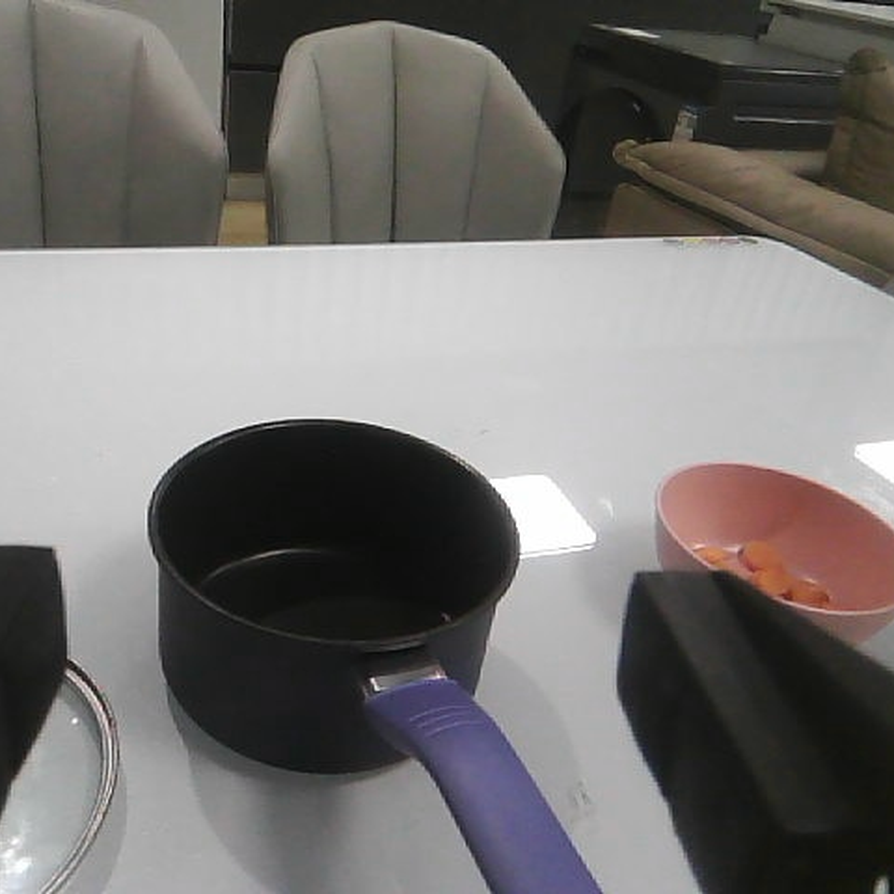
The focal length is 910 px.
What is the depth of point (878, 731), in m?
0.07
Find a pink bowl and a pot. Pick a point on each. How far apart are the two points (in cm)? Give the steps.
Pink bowl: pixel (831, 541), depth: about 52.8 cm
Pot: pixel (336, 554), depth: about 52.4 cm
Offset across the image: about 28.4 cm
Depth offset = 52.8 - 52.4 = 0.4 cm
Distance = sqrt(offset across the image^2 + depth offset^2) = sqrt(28.4^2 + 0.4^2) = 28.4 cm
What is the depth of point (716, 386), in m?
0.78
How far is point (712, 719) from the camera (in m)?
0.09
